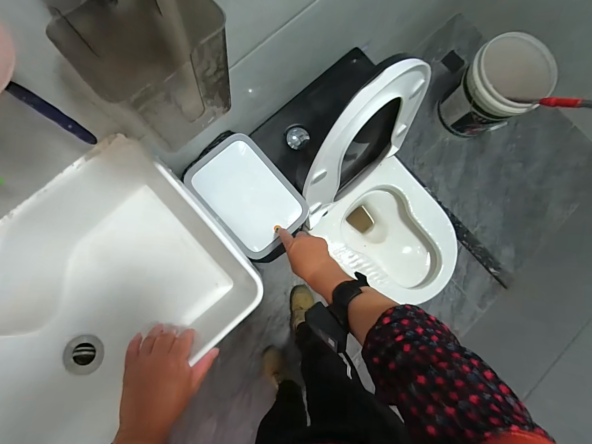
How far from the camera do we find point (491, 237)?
126.1 cm

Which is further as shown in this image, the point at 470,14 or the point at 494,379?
the point at 470,14

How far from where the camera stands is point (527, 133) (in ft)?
4.204

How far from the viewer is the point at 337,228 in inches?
36.36

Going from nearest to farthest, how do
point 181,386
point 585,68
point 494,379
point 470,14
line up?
point 494,379, point 181,386, point 585,68, point 470,14

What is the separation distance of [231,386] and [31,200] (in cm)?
99.2

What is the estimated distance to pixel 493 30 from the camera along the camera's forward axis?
1256 millimetres

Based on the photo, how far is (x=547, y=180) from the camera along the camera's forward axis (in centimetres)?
124.8

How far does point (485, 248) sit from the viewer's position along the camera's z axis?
125.9 centimetres

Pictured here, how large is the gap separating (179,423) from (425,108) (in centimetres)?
171.9

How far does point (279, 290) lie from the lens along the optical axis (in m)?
1.173

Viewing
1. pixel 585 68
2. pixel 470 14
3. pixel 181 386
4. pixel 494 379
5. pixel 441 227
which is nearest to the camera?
pixel 494 379

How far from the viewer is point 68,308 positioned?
1.464ft

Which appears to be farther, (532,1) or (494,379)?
(532,1)

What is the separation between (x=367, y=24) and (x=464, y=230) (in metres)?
0.942

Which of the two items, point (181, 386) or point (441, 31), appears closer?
point (181, 386)

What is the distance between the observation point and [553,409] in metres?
0.852

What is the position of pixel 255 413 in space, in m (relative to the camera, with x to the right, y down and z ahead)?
(-0.162, 0.767, 1.110)

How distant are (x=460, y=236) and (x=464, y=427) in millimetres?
1223

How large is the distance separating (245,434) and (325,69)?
1344 mm

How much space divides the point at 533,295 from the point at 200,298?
3.954ft

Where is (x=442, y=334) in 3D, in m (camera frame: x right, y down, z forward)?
(0.153, 0.118, 0.290)

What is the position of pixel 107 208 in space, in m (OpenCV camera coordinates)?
(-0.298, -0.022, 0.436)
